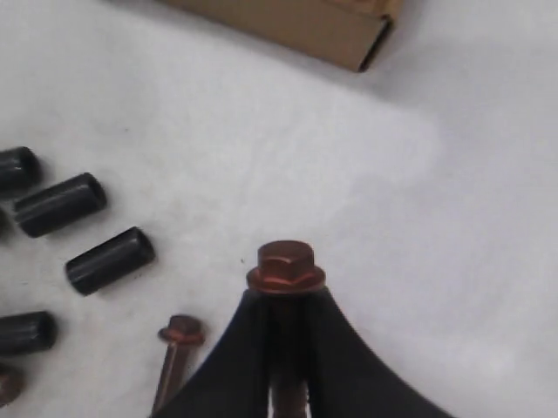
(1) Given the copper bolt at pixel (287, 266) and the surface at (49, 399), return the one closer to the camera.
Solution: copper bolt at pixel (287, 266)
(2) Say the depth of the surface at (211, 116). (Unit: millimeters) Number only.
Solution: 163
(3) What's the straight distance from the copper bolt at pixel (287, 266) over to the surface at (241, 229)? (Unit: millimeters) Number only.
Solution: 70
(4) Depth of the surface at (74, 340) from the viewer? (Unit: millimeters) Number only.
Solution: 164
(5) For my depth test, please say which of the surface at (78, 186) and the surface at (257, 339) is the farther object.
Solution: surface at (78, 186)
